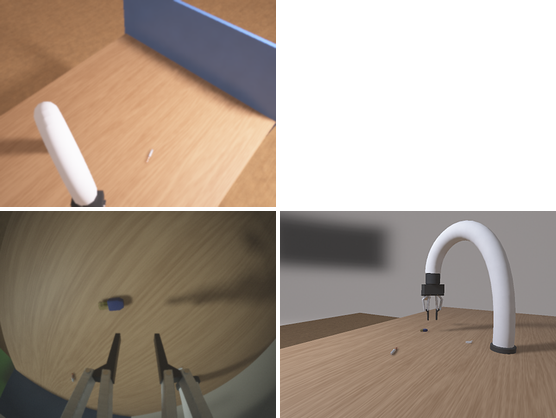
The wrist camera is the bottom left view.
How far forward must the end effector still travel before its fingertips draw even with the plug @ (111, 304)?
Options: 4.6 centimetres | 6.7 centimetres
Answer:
4.6 centimetres
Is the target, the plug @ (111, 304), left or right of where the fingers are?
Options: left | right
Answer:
left
